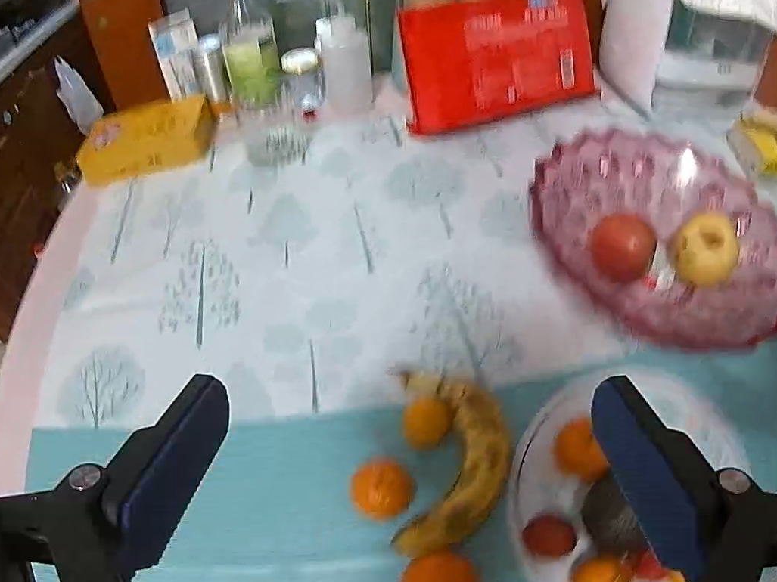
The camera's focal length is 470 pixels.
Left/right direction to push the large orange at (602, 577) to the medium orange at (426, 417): left.
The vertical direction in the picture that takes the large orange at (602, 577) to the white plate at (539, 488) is up.
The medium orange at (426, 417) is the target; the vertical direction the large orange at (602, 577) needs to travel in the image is up.
